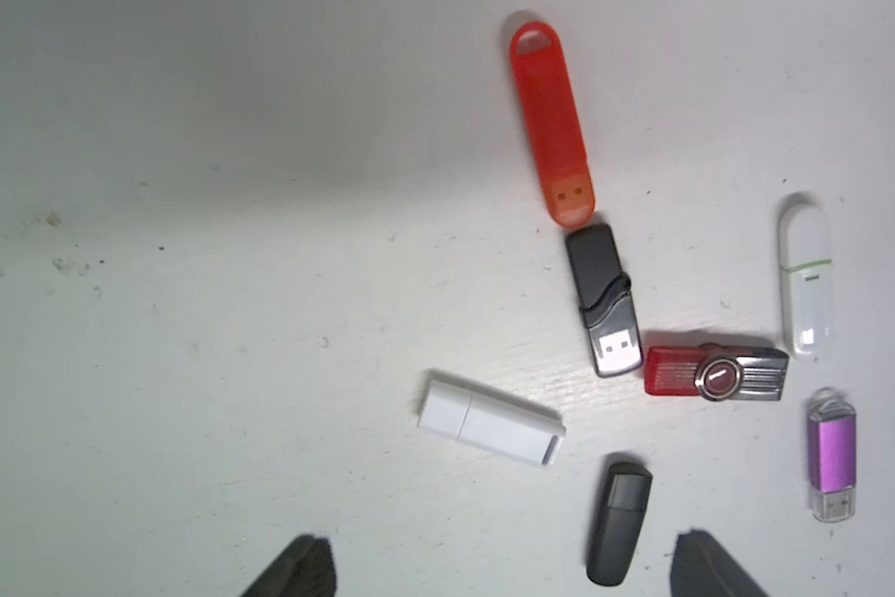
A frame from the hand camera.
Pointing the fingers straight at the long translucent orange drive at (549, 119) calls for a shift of 1.3 cm to the right and 5.6 cm up.
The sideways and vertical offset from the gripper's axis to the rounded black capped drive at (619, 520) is 4.5 cm to the right and 8.9 cm down.
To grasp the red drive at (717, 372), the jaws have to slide right.
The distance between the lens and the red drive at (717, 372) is 18.8 cm.
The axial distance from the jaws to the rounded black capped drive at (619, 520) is 7.8 cm.
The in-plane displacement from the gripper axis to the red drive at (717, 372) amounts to 7.8 cm to the right and 2.8 cm down.
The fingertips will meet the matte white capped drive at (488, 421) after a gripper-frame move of 0.8 cm to the left, 4.6 cm down and 8.4 cm forward.
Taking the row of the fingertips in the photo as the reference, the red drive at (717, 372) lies above it.
